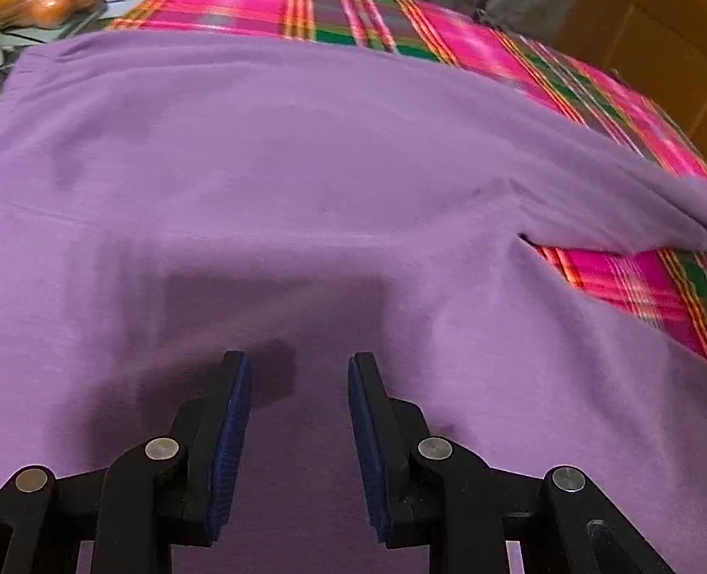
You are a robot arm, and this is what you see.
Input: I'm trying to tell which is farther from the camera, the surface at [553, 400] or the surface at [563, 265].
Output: the surface at [563, 265]
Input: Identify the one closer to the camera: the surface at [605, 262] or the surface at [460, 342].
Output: the surface at [460, 342]
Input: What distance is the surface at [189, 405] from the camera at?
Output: 96 mm
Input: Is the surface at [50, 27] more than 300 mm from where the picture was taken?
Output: yep
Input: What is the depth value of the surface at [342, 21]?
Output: 375 mm
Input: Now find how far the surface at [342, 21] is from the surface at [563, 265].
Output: 316 mm
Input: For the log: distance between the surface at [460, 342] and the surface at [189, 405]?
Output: 105 mm
